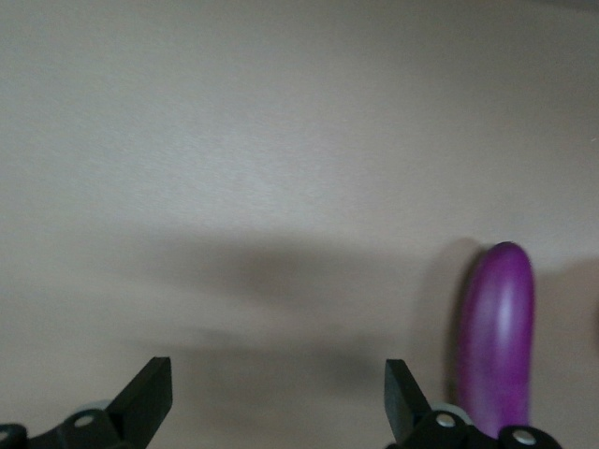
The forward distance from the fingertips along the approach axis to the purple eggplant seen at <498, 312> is 3.6 centimeters.
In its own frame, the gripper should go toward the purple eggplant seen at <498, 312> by 11.8 centimeters right and 1.3 centimeters up.
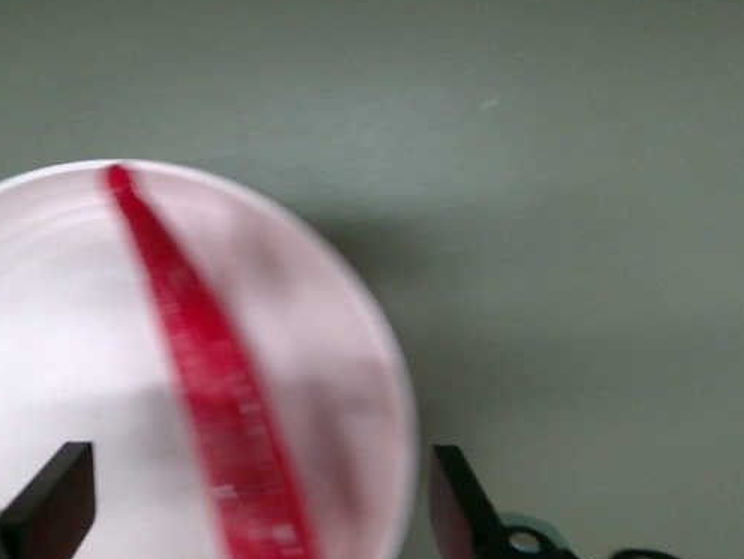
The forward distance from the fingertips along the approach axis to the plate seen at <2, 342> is 5.0 centimeters.
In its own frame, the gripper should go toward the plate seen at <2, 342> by 10.0 centimeters left and 1.9 centimeters up.
